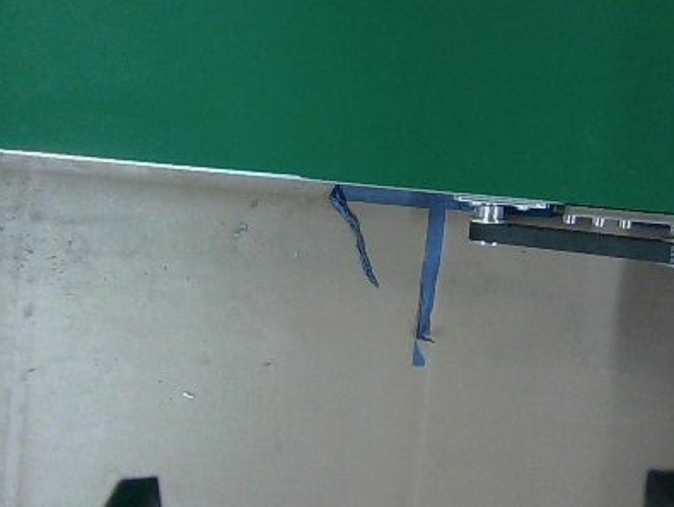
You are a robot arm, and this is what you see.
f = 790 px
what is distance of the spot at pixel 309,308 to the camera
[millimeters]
483
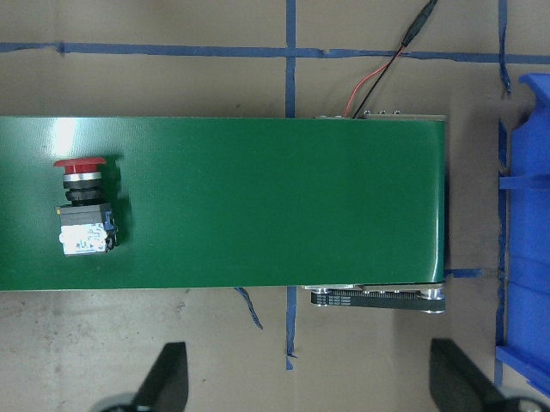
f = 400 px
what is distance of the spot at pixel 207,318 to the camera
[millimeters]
422
